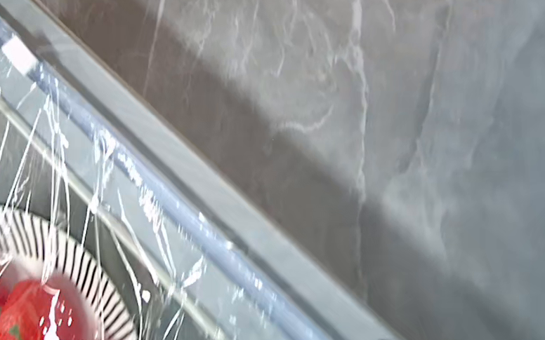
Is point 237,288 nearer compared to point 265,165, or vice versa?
point 237,288

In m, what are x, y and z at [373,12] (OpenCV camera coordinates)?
(0.064, -0.096, 0.302)

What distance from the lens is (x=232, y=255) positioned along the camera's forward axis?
0.22m

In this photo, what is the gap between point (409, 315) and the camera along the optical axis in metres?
0.27

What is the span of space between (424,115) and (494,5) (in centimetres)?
8.4

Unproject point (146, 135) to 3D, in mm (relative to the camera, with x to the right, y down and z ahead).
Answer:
(-61, -16, 222)

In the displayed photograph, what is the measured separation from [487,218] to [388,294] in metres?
0.07

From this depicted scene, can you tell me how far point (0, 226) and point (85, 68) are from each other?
9.6cm

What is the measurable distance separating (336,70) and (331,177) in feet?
0.20

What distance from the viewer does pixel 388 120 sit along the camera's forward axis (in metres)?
0.29

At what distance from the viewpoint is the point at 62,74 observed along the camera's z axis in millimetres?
228

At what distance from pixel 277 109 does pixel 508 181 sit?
135mm

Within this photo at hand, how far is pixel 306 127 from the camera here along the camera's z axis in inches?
11.36

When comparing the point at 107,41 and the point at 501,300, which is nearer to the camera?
the point at 501,300

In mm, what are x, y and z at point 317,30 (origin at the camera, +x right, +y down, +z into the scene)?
(28, -85, 300)

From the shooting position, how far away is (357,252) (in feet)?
0.91

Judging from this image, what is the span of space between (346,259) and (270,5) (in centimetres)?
15.5

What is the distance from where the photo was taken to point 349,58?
29.7 centimetres

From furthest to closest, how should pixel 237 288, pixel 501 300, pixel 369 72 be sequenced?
pixel 369 72 → pixel 501 300 → pixel 237 288

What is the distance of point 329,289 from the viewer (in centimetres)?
21.1

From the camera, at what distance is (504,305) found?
0.27m

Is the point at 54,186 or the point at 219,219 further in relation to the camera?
the point at 54,186

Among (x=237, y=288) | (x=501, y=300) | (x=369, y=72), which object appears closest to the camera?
(x=237, y=288)
